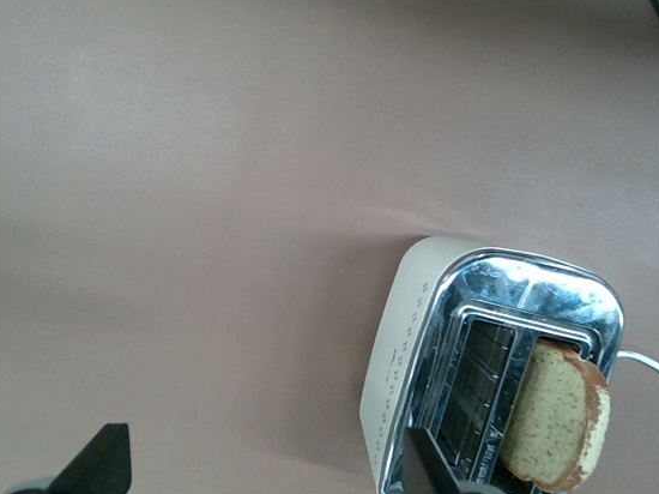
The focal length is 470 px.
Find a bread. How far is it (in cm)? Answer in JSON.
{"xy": [560, 416], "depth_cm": 33.4}
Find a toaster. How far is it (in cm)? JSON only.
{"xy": [470, 307], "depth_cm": 34.9}
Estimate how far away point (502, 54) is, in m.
0.497
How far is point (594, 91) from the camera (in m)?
0.500
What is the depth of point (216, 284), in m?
0.534
